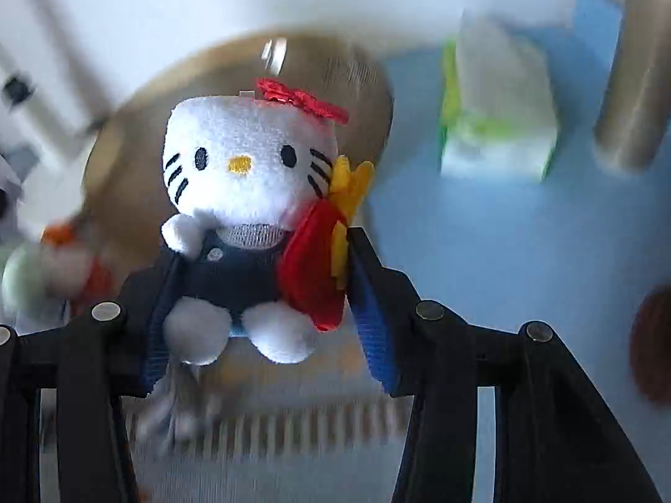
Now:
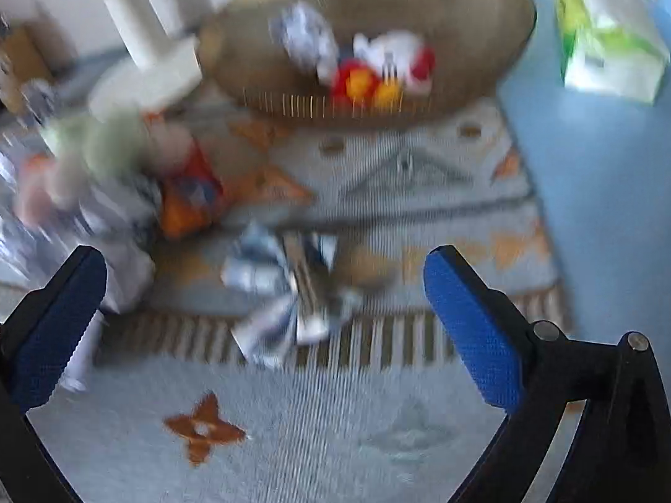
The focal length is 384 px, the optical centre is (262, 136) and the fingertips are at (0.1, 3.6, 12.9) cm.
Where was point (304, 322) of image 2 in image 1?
[182, 421]
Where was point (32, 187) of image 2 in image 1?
out of view
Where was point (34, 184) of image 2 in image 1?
out of view
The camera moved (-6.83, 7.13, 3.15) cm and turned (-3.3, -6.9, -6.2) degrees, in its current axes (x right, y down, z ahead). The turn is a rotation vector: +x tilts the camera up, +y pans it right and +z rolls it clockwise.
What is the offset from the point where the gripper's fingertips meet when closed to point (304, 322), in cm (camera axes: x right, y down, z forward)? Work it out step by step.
In image 1: (182, 421)
Lens distortion: too large to triangulate
Estimated depth ~ 17.9 cm
Right of the camera ~ 2.1 cm
Down from the camera ~ 9.5 cm
Offset = (right, down, depth) - fingertips = (2.1, 9.5, 17.9) - (0.1, 3.6, 12.9) = (2.0, 5.9, 5.0) cm
Between the fingers? no
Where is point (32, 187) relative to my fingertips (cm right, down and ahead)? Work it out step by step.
In image 1: out of view, so can't triangulate
Estimated depth ~ 22.5 cm
Right of the camera ~ -15.7 cm
Down from the camera ~ 3.5 cm
Offset = (right, down, depth) - fingertips = (-15.7, 3.5, 22.5) - (0.1, 3.6, 12.9) = (-15.8, -0.1, 9.6) cm
Between the fingers? no
